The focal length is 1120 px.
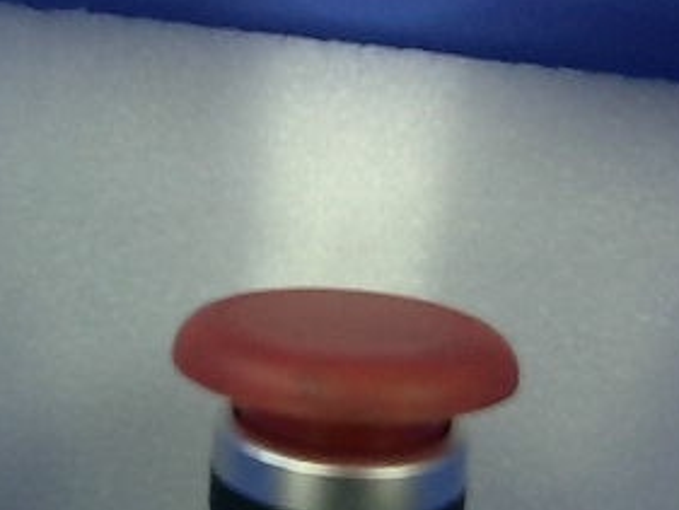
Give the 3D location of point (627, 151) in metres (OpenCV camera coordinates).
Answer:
(0.044, -0.016, 0.181)

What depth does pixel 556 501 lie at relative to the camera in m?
0.185

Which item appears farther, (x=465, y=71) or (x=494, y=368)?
(x=465, y=71)

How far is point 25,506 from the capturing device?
176mm

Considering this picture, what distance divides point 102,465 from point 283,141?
0.059 m

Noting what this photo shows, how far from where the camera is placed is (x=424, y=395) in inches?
5.43

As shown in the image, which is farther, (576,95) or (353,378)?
(576,95)

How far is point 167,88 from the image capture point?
0.173 m

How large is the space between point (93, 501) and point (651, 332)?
0.092 meters

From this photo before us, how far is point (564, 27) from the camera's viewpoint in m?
0.171

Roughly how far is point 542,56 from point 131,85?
6.4 cm

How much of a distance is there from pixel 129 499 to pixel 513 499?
0.061 metres

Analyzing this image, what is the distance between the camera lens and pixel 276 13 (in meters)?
0.169

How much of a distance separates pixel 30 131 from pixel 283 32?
0.139ft

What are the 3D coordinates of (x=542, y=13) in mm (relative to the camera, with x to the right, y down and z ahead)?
(29, -35, 167)

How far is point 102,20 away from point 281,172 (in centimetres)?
3.6

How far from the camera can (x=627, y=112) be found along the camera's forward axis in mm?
181

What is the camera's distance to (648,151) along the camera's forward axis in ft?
0.595

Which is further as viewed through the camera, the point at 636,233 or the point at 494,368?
the point at 636,233

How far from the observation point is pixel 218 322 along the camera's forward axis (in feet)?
0.500

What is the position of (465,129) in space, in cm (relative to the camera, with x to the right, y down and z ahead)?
(1.9, -2.0, 17.8)
